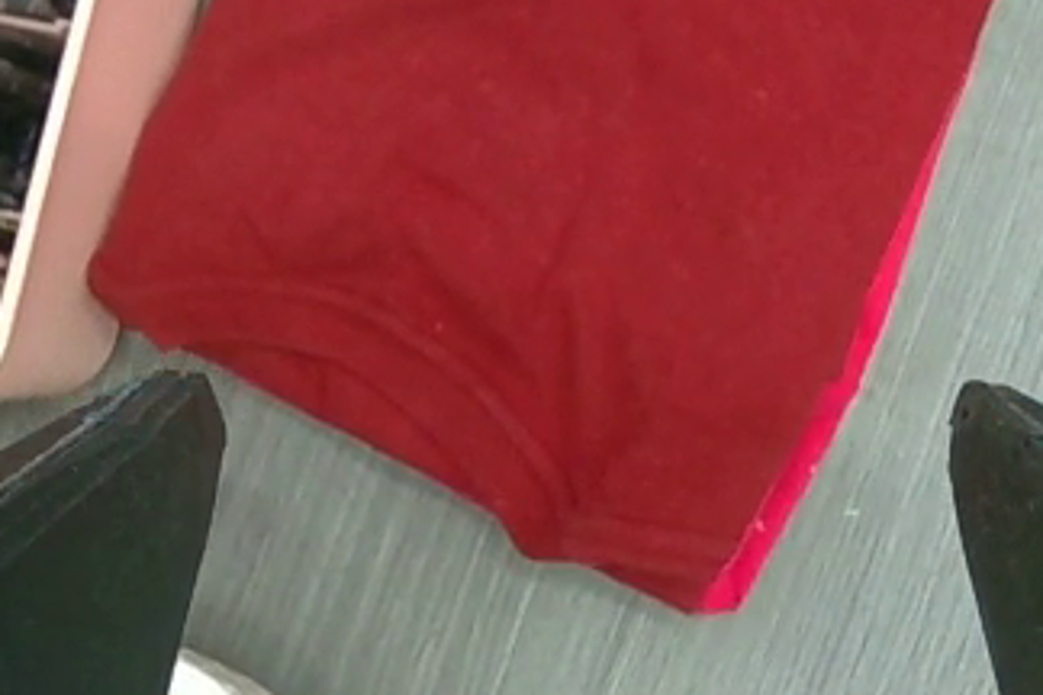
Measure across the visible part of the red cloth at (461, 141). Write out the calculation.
Actual size ≈ 23.4 cm
Edge pixels: (200, 36), (866, 305)
Apparent size = √((866 − 200)² + (305 − 36)²) = 718 px
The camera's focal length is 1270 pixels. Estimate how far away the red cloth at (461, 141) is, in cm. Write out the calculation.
Depth = focal length × actual size ÷ apparent size = 1270 × 23.4 ÷ 718 = 41.4 cm
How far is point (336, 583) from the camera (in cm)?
41.9
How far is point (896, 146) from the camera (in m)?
0.388
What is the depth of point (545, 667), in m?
0.408
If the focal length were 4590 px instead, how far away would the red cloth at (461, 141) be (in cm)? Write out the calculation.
Depth = focal length × actual size ÷ apparent size = 4590 × 23.4 ÷ 718 = 149.6 cm
